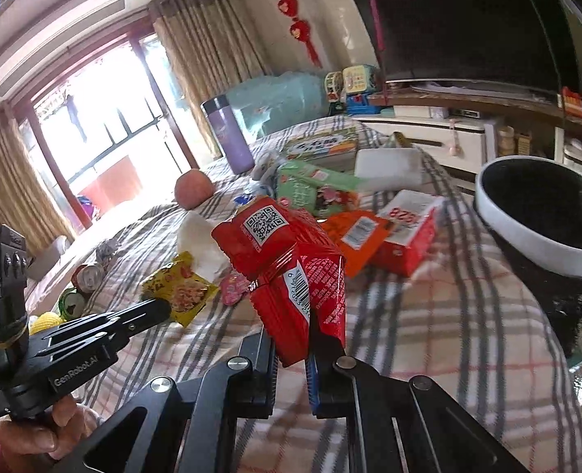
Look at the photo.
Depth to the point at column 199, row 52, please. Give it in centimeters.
186.6 cm
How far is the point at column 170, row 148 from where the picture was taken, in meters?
3.289 m
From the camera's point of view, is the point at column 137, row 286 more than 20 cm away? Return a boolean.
True
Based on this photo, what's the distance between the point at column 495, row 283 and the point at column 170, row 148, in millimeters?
3942 mm
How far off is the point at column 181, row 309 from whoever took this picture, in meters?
0.193 m
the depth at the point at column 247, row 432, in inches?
4.9 in
